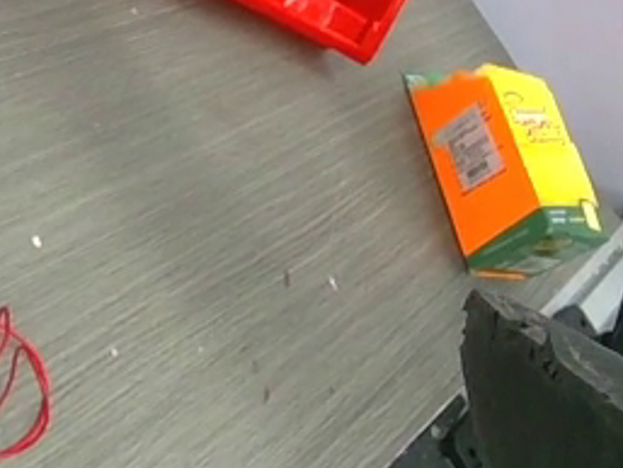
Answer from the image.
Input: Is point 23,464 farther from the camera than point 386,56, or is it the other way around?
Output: Point 386,56
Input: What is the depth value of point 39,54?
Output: 0.476 m
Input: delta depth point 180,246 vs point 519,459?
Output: 0.359 m
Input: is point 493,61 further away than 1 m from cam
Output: No
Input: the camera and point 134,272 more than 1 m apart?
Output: No
